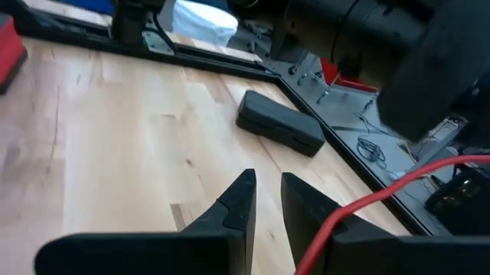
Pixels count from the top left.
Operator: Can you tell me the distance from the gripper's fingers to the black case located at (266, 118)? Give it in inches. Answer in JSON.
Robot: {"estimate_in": 12.1}
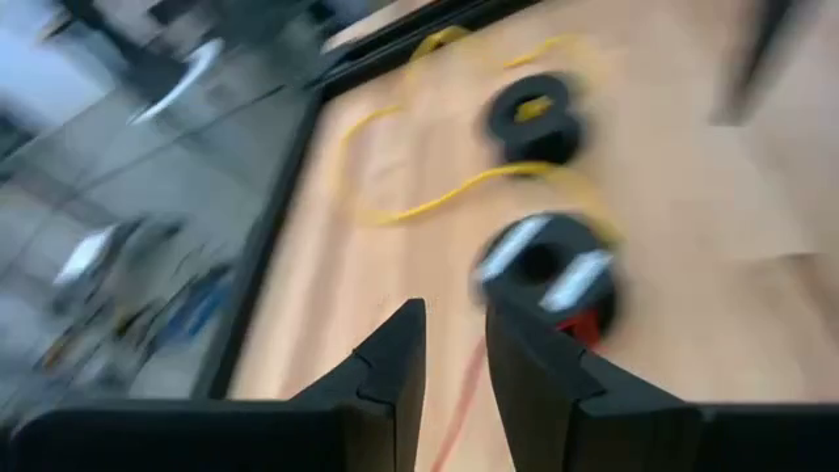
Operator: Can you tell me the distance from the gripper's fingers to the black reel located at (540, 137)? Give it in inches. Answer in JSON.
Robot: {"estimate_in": 7.4}
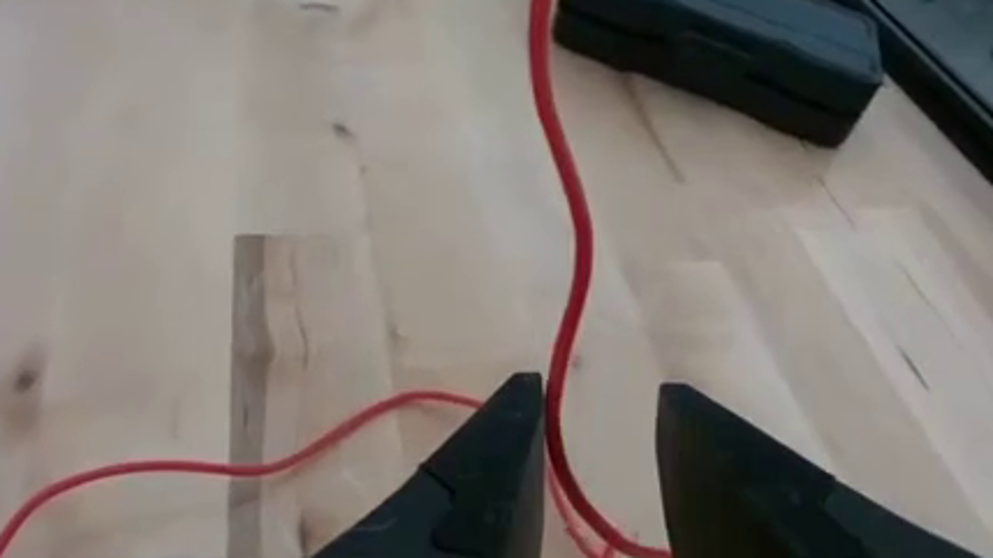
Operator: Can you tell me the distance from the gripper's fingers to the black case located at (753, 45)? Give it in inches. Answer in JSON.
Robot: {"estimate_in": 11.2}
